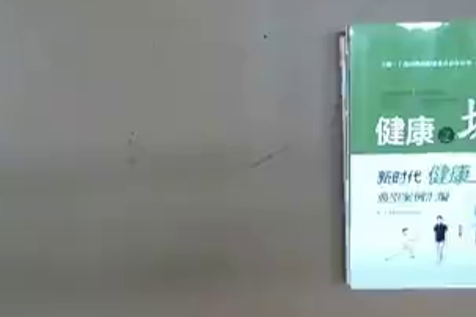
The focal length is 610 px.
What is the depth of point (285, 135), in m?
0.582
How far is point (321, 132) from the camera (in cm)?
58.1
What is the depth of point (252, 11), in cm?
55.9
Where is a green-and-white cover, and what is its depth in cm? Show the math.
Location: (443, 96)
Edges: (445, 22), (445, 287)
Size in pixels = 287 - 22 = 265 px
Physical size ≈ 23.9 cm
Depth = focal length * physical size / size in pixels = 610 * 23.9 / 265 = 55.0 cm
